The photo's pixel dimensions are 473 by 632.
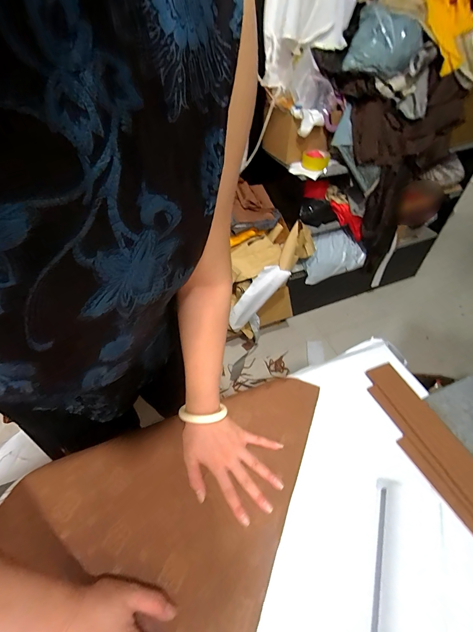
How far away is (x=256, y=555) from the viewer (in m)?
0.387

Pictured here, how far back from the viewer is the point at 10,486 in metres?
0.443

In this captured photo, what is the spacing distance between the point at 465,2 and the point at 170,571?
176.1 centimetres

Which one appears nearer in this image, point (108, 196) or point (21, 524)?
point (108, 196)

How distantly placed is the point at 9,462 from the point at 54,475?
3.136 ft

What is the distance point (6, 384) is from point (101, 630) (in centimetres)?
31.4

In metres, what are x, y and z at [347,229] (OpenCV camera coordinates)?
(0.509, -0.397, 1.296)

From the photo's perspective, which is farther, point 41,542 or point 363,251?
point 363,251

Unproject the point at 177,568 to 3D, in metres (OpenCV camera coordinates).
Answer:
(-0.075, 0.327, 0.375)

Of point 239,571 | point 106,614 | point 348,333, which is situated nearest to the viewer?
point 106,614

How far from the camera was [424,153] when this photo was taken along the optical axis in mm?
1067

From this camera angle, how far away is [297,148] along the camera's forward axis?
1016 mm

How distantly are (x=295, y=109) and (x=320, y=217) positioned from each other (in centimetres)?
40.9

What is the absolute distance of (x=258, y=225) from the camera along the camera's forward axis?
1.233 m

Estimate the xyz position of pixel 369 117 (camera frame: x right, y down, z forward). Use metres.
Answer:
(0.486, -0.721, 1.028)

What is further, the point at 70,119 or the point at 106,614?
the point at 106,614

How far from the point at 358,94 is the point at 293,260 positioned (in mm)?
601

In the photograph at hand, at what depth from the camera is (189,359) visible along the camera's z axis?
0.439 m

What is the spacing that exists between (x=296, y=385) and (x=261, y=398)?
2.86 inches

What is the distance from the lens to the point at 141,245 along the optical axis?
206 mm

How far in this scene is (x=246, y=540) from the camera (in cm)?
39.8

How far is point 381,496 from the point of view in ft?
1.399

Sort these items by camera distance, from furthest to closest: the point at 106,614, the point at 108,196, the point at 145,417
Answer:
the point at 145,417 > the point at 106,614 > the point at 108,196
